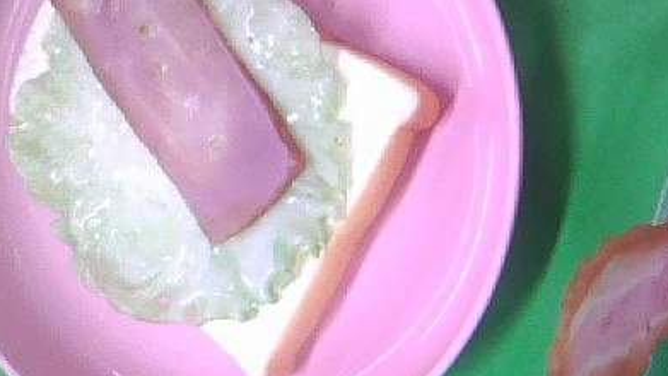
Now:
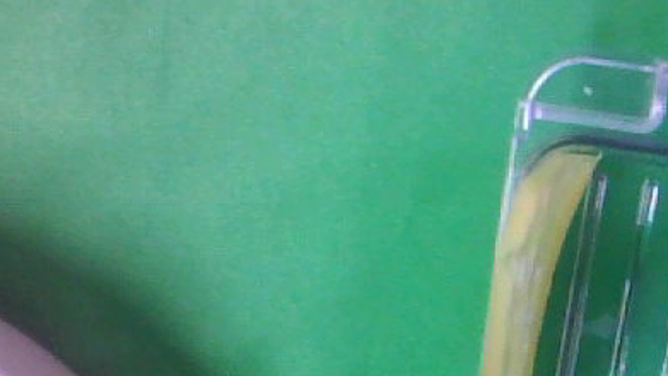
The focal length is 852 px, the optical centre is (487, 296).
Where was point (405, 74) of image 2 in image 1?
out of view
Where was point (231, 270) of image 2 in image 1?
out of view
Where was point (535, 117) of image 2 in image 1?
out of view
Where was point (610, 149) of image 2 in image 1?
out of view
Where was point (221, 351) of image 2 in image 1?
out of view
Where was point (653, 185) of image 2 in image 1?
out of view
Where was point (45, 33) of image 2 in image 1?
out of view
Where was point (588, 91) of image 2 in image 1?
out of view
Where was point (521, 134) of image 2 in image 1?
out of view
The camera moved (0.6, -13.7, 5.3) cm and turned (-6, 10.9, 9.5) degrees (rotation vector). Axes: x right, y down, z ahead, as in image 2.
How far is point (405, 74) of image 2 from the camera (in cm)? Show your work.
Same point in image 1: out of view, so can't triangulate
Depth ~ 17.4 cm
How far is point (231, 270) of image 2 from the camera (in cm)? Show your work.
Same point in image 1: out of view, so can't triangulate
Depth ~ 18.6 cm
